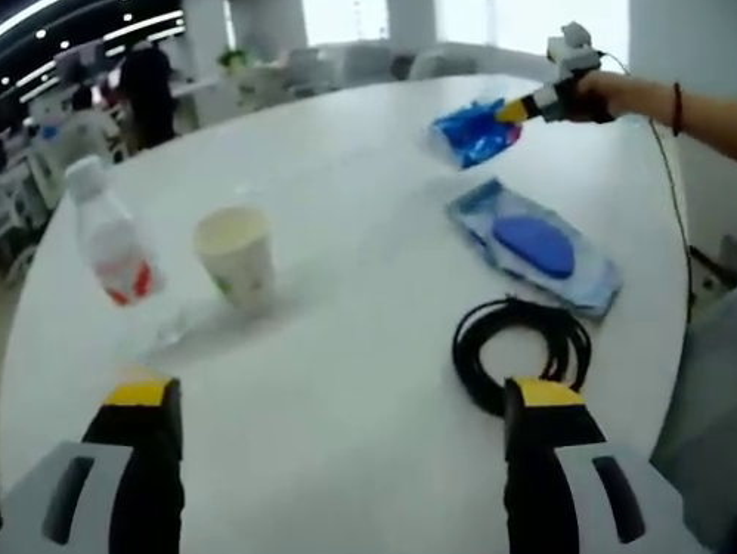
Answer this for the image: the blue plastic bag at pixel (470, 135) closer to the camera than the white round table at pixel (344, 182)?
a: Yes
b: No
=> a
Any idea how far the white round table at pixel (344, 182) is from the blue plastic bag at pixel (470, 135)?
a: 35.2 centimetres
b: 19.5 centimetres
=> b
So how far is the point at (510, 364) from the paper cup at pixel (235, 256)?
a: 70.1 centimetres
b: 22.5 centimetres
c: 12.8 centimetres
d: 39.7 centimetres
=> b
